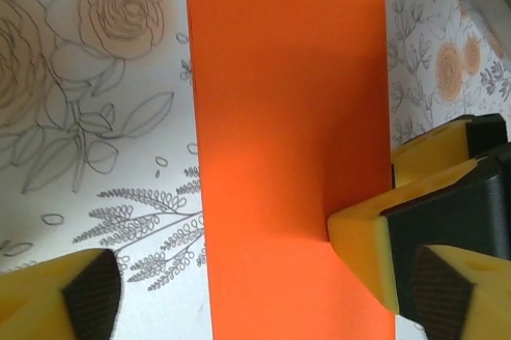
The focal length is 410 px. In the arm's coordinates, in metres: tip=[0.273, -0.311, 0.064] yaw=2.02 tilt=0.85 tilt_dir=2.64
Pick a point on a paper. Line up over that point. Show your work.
Paper: at (276, 148)
Going straight down, the gripper lands at: (163, 227)
Offset right in the picture ≈ 0.044 m
Offset up in the picture ≈ 0.023 m
Picture right, in the arm's axes = (cos(yaw), sin(yaw)) = (cos(2.02), sin(2.02)) = (-0.434, 0.901)
Picture up, in the arm's axes = (-sin(yaw), cos(yaw)) = (-0.901, -0.434)
Move = offset right * picture right + offset up * picture up = 0.044 * (-0.434, 0.901) + 0.023 * (-0.901, -0.434) = (-0.040, 0.030) m
Target = tip + move = (0.273, -0.311) + (-0.040, 0.030) = (0.233, -0.281) m
Length of the move = sqrt((-0.040)^2 + 0.030^2) = 0.050 m
Already lined up (within 0.02 m)? 0.050 >= 0.02, so no
